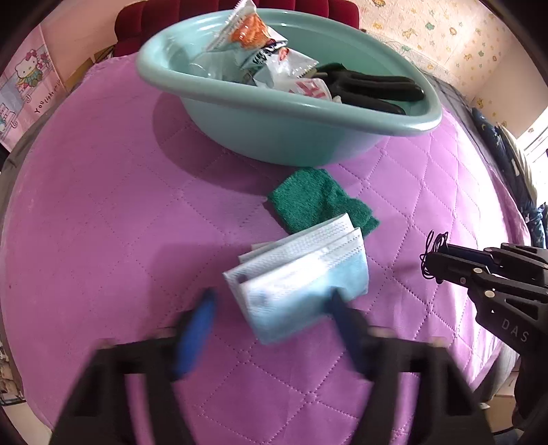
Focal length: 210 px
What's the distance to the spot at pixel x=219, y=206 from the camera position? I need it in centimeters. 15.8 cm
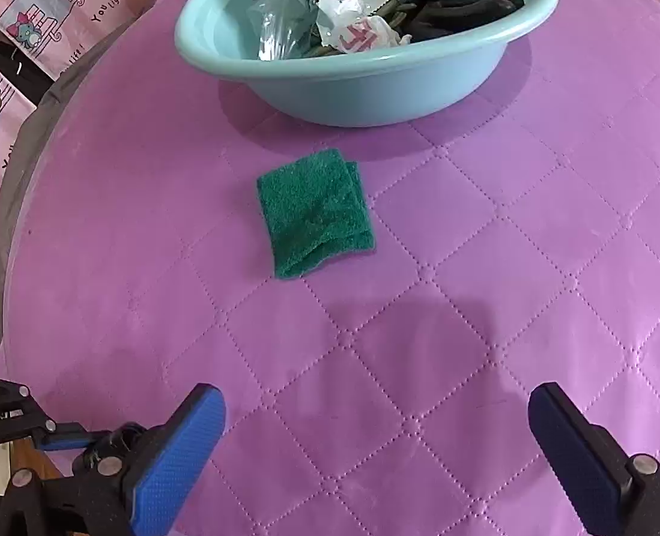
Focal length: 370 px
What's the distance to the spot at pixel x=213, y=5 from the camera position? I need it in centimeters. 23.3 cm
